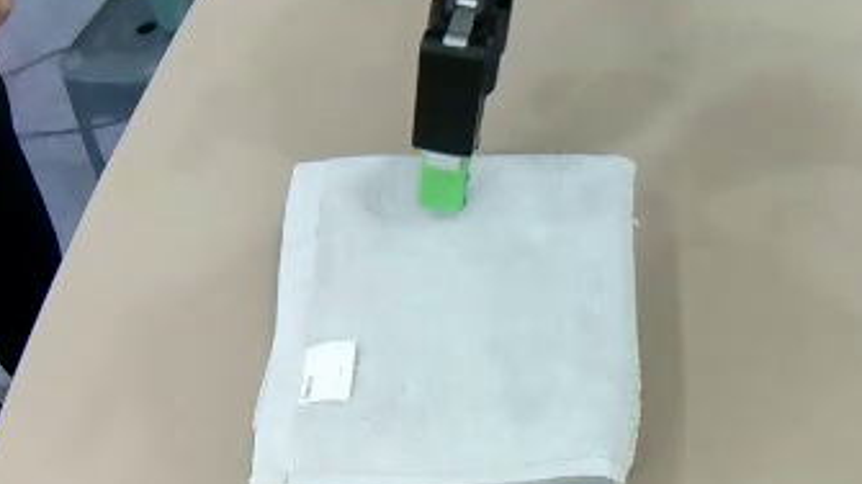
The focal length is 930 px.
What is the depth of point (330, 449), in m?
0.42
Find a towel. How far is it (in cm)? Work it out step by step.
Pixel: (454, 359)
Edge pixels: (268, 365), (636, 365)
Size in the image = 636 − 268 = 368 px
Physical size ≈ 17.9 cm
Distance from the camera = focal length × physical size ÷ size in the image = 930 × 17.9 ÷ 368 = 45.2 cm
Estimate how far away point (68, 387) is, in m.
0.44
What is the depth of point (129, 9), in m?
1.38
